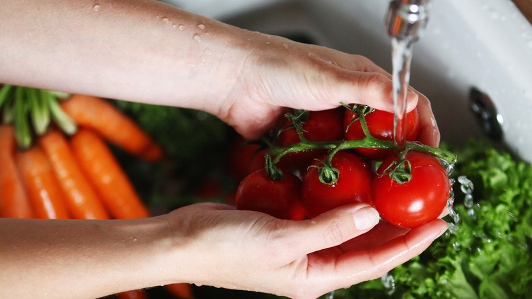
Of the two, the carrot located at x=111, y=125 and the red tomato located at x=412, y=192, the farther is the carrot.
The camera sees the cluster of tomatoes at a depth of 522 millimetres.
The nearer to the camera, of the spot at x=110, y=205 and the spot at x=362, y=143, is the spot at x=362, y=143.
The estimated depth of the spot at x=79, y=63 from the camera is 603 millimetres.
Relative to the camera, the spot at x=286, y=71 sits at a depth of 570 millimetres.
Measured in 3D, the distance from the cluster of tomatoes located at x=344, y=170 to the red tomato located at x=412, y=192 is 53 millimetres.
